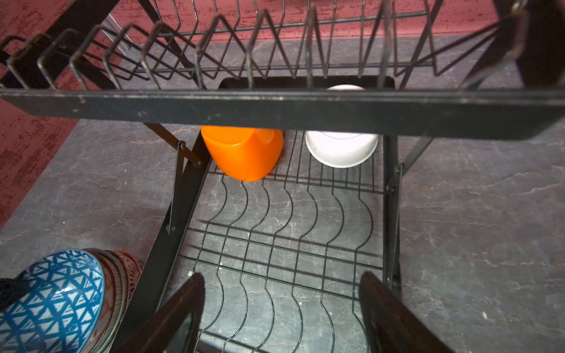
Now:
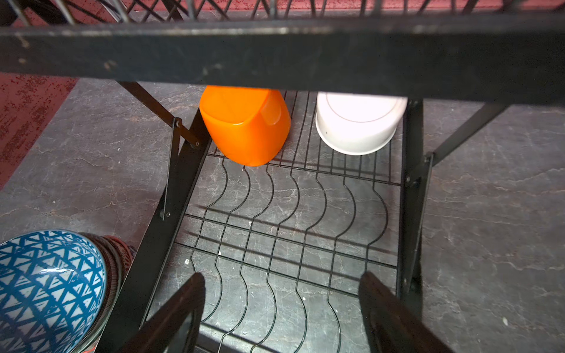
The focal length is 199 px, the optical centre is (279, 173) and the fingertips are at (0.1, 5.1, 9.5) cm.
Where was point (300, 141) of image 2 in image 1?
[292, 157]
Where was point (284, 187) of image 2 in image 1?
[279, 199]
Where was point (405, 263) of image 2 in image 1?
[389, 263]
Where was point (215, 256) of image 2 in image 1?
[216, 267]
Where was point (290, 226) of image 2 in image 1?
[286, 235]
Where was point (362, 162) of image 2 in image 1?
[349, 174]
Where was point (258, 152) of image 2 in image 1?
[254, 168]
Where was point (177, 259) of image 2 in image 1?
[181, 271]
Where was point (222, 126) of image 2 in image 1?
[221, 146]
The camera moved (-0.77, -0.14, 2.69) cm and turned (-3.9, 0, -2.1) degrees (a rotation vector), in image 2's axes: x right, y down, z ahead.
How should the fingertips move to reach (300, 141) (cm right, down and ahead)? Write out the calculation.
In image 1: (292, 157)
Lens distortion: small
Without the rotation = (292, 157) rotated by (3.9, 0, 2.1) degrees = (293, 144)
Disparity in x = 293 - 300 = -7 px, too small to triangulate
Depth by eye ~ 29.1 cm
Right of the camera ~ 3.1 cm
Down from the camera ~ -4.2 cm
Offset = (right, down, depth) - fingertips = (3.1, -4.2, 29.1) - (0.1, 5.1, 9.5) = (3.0, -9.3, 19.6) cm
Between the fingers? no
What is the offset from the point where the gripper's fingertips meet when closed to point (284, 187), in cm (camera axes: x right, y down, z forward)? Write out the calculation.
In image 1: (279, 199)
Lens distortion: small
Without the rotation = (279, 199) rotated by (3.9, 0, 2.1) degrees = (278, 185)
Disparity in x = 278 - 284 = -6 px, too small to triangulate
Depth by eye ~ 27.0 cm
Right of the camera = (x - centre x) * depth / focal length = (284 - 279) * 27.0 / 199 = 0.7 cm
Down from the camera = (y - centre y) * depth / focal length = (187 - 173) * 27.0 / 199 = 1.9 cm
Offset = (right, down, depth) - fingertips = (0.7, 1.9, 27.0) - (0.1, 5.1, 9.5) = (0.6, -3.2, 17.5) cm
Between the fingers? no
